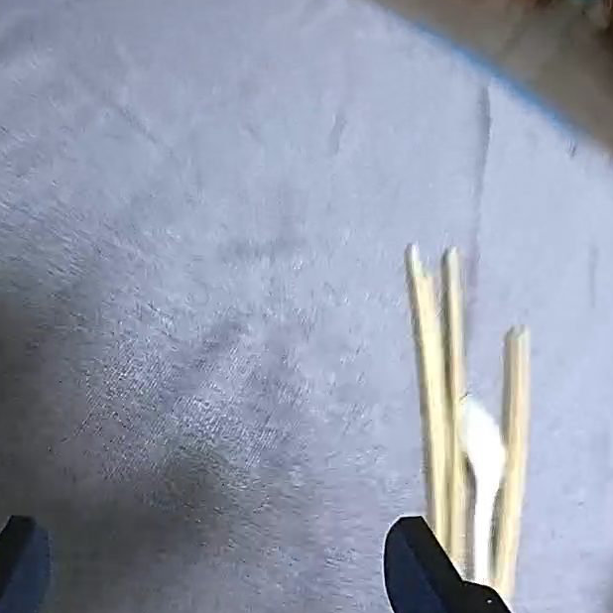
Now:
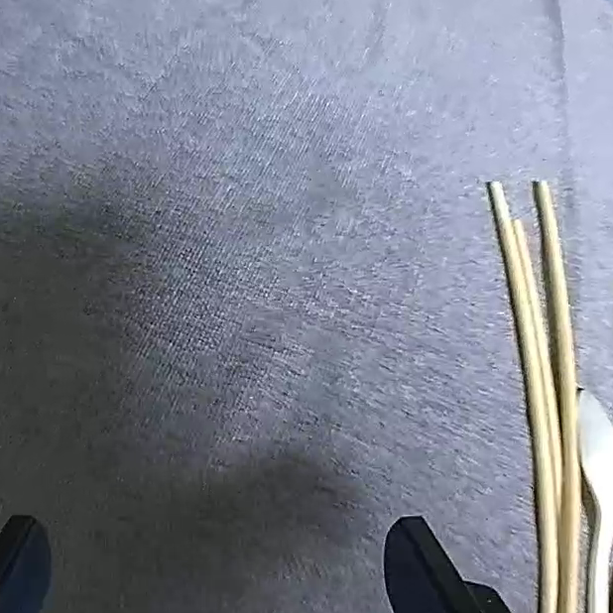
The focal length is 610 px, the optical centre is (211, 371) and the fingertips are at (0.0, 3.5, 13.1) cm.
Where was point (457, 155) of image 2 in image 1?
[387, 225]
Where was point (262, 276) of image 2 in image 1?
[237, 289]
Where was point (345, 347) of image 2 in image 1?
[291, 343]
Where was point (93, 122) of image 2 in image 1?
[126, 169]
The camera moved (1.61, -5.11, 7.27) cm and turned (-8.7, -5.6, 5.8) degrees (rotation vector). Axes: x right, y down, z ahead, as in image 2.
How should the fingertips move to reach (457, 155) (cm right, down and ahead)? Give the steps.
Match in image 1: (387, 225)
Lens distortion: too large to triangulate
Depth by eye ~ 23.1 cm
Right of the camera ~ 10.4 cm
Down from the camera ~ -9.1 cm
Offset = (right, down, depth) - fingertips = (10.4, -9.1, 23.1) - (0.0, 3.5, 13.1) = (10.4, -12.6, 10.0) cm
Between the fingers? no
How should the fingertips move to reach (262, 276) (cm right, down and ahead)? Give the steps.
Match in image 1: (237, 289)
Lens distortion: small
Corrected for the turn = (237, 289) rotated by (8.7, 5.6, -5.8) degrees = (285, 185)
Shift in y = 185 - 276 = -91 px
Pixels from centre = 185 - 371 = -186 px
Depth = (focal length * move down - pixels from centre * move ahead) / shift = (610 * (-5.11) - (-186) * 7.27) / (-91) = (-3117.1 - (-1352.22)) / (-91) = -1764.88 / (-91) = 19.4 cm
Right of the camera = (x - centre x) * depth / focal length = (262 - 211) * 19.4 / 610 = 1.6 cm
Down from the camera = (y - centre y) * depth / focal length = (276 - 371) * 19.4 / 610 = -3.0 cm
Offset = (right, down, depth) - fingertips = (1.6, -3.0, 19.4) - (0.0, 3.5, 13.1) = (1.6, -6.5, 6.3) cm
Between the fingers? no
